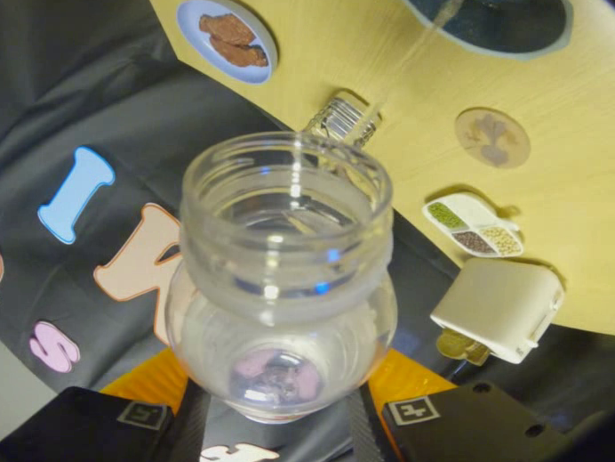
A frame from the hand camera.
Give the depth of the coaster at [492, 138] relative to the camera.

That's 24.5 centimeters.

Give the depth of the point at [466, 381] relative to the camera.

That's 65.6 centimeters.

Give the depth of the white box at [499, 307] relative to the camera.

That's 35.2 centimeters.

